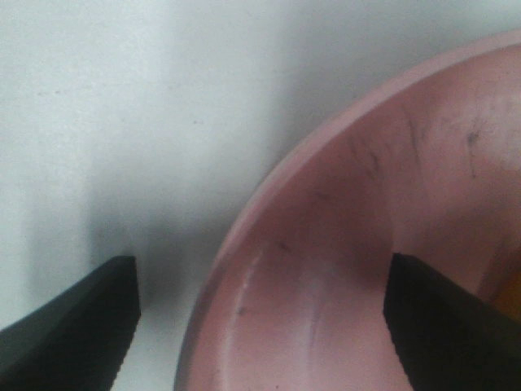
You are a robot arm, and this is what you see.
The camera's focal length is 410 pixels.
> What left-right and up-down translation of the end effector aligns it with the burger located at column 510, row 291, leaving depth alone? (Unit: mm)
77 millimetres to the right and 6 millimetres down in the tool frame.
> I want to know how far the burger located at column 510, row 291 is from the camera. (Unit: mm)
I'd estimate 128 millimetres.
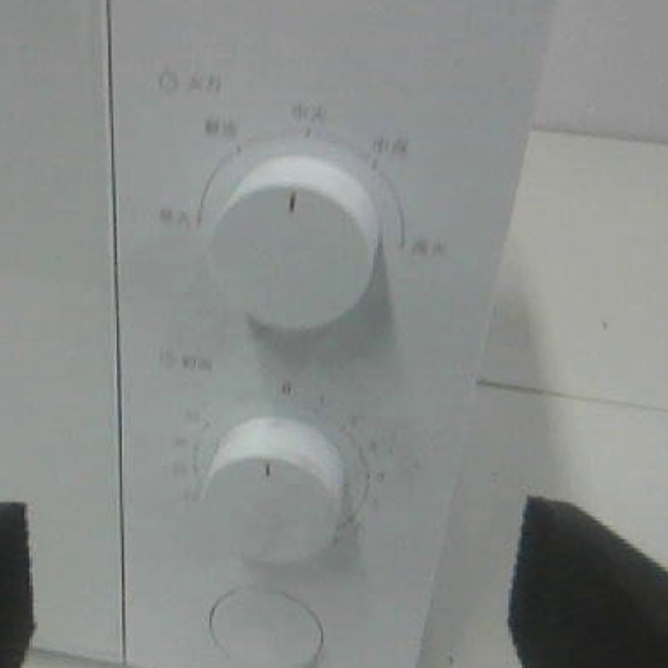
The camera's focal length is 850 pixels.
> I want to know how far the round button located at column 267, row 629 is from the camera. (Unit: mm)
I'd estimate 270 millimetres.
